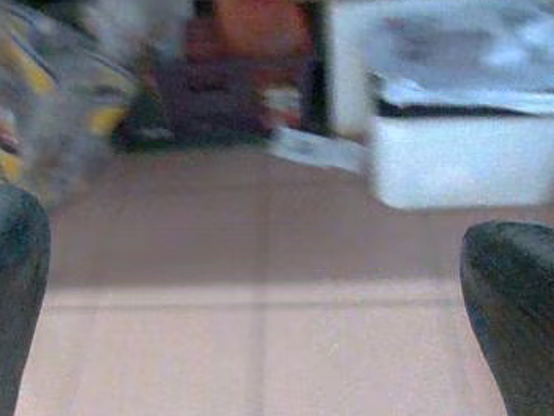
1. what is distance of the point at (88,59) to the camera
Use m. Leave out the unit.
1.100
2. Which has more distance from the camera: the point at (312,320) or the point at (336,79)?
point at (336,79)
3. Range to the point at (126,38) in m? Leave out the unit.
1.147
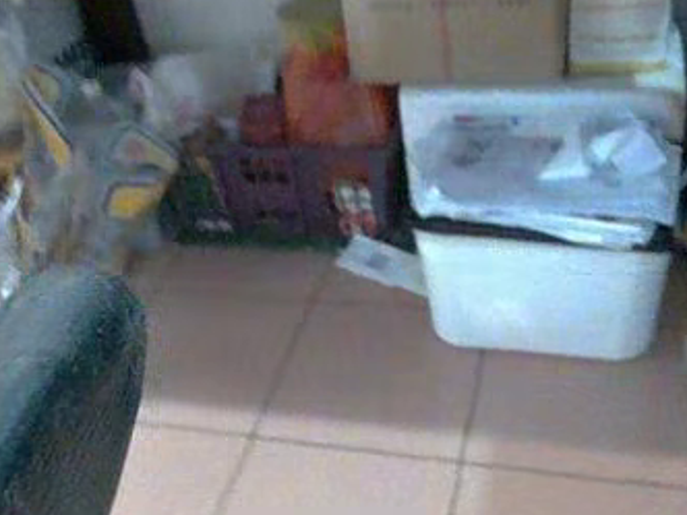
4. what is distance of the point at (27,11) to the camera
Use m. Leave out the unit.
1.321
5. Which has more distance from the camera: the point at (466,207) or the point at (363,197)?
point at (363,197)
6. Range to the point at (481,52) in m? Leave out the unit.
1.143
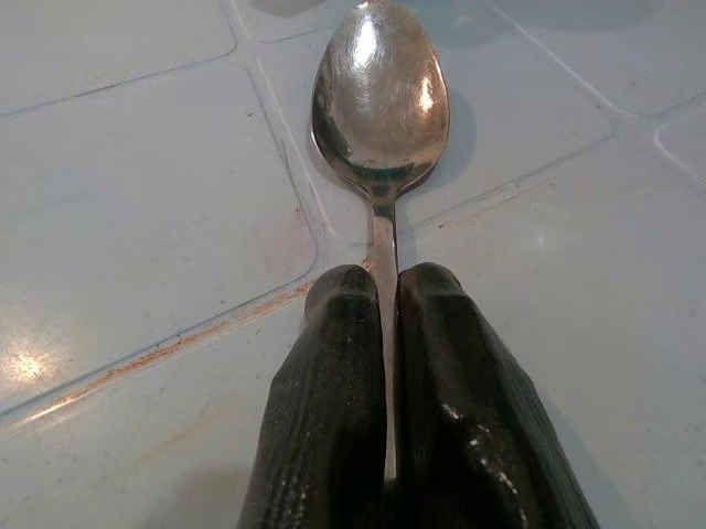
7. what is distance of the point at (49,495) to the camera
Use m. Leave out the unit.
0.089
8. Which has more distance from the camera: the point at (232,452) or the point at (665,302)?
point at (665,302)
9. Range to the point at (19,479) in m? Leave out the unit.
0.090
